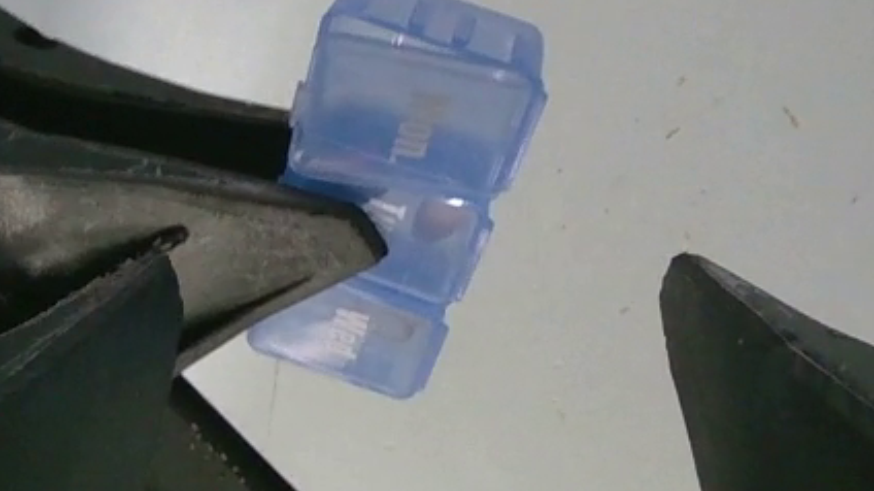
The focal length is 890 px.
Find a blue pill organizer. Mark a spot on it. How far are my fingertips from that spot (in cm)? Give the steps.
Where the fingertips would meet: at (420, 275), depth: about 14.9 cm
Blue pill organizer: at (419, 97), depth: about 15.2 cm
Forward = object depth - fingertip depth = 15.2 - 14.9 = 0.3 cm
Right of the fingertips: about 0.0 cm
Down from the fingertips: about -3.0 cm
Straight-line distance = sqrt(forward^2 + right^2 + down^2) = sqrt(0.3^2 + 0.0^2 + (-3.0)^2) = 3.0 cm
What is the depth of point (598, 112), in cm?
30.7
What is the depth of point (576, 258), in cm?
31.5
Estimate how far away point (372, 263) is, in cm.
16.6
